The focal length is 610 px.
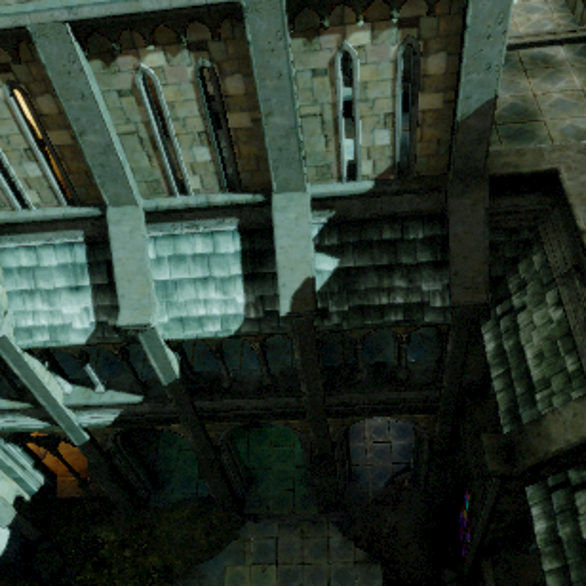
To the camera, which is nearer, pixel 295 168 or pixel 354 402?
pixel 295 168

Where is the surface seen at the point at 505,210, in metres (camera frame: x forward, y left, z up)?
(11.83, -4.00, 1.48)

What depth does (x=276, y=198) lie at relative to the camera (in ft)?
38.1

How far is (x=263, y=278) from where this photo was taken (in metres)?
12.4

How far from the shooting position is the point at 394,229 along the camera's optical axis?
12057 millimetres

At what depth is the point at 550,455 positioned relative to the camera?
339 inches

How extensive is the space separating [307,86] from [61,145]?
449 cm

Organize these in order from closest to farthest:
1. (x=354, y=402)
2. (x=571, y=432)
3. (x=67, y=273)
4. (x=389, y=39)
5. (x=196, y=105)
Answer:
1. (x=571, y=432)
2. (x=389, y=39)
3. (x=196, y=105)
4. (x=67, y=273)
5. (x=354, y=402)

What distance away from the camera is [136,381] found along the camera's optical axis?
574 inches

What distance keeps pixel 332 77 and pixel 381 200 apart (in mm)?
2603

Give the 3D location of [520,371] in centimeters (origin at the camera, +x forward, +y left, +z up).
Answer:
(1058, -397, -144)

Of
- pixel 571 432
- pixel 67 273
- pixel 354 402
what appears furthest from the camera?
pixel 354 402

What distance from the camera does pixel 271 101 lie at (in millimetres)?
10302

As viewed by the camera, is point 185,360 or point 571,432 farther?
point 185,360

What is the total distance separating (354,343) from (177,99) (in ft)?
19.8

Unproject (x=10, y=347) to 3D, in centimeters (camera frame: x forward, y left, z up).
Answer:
(1300, 607, -124)

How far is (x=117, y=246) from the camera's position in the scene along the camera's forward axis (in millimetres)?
11977

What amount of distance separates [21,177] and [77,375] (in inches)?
258

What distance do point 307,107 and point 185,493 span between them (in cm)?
1354

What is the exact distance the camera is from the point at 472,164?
11071 mm

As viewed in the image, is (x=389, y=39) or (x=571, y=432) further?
(x=389, y=39)

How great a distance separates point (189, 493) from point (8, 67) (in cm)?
1367

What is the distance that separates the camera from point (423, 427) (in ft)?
51.1
